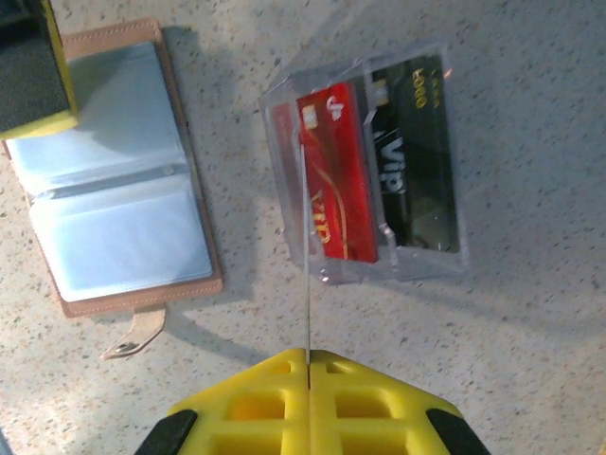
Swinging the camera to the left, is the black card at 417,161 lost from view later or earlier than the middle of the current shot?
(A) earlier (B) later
(A)
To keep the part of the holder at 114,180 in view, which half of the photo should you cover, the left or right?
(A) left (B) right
(B)
